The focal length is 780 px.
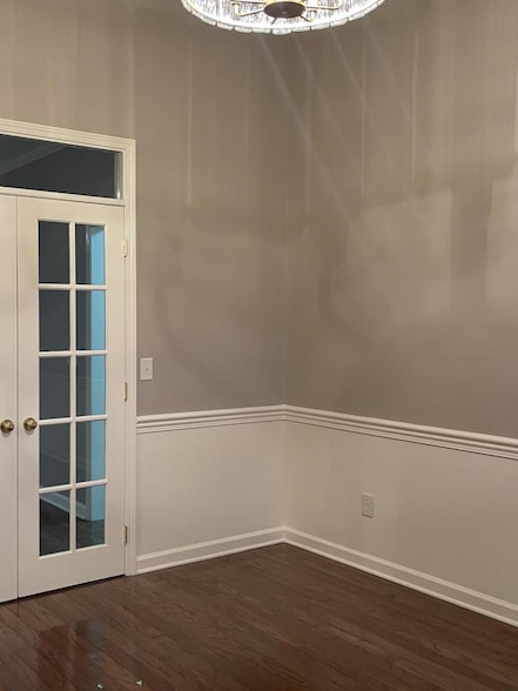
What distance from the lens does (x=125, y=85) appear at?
4.15 m

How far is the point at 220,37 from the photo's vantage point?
4.55m

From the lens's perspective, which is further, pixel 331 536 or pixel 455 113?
pixel 331 536

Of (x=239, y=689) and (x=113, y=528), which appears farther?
(x=113, y=528)

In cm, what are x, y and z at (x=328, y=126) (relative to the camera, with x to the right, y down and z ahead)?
(41, -130, 461)

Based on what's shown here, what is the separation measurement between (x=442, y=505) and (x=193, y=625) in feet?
4.57

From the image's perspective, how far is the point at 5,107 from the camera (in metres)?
3.74

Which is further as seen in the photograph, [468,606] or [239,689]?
[468,606]

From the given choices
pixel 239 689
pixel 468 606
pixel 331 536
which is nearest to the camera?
pixel 239 689

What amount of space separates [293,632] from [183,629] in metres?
0.50

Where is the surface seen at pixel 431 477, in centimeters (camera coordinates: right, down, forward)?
(89, 68, 408)

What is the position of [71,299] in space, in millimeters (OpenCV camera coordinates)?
(-985, -243, 4013)

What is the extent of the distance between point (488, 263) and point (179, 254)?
1.67 m

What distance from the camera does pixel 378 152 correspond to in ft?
14.1

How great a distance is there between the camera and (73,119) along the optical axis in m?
3.97

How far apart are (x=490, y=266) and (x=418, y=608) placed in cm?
170

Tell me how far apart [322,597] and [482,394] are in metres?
1.30

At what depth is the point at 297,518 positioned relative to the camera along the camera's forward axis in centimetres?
487

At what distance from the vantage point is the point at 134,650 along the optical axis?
10.9ft

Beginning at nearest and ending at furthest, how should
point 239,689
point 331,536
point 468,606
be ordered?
point 239,689 → point 468,606 → point 331,536

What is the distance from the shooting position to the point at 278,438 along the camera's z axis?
492 centimetres

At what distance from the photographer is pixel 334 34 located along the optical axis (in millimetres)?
4558

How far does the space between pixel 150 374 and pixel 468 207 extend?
1886mm
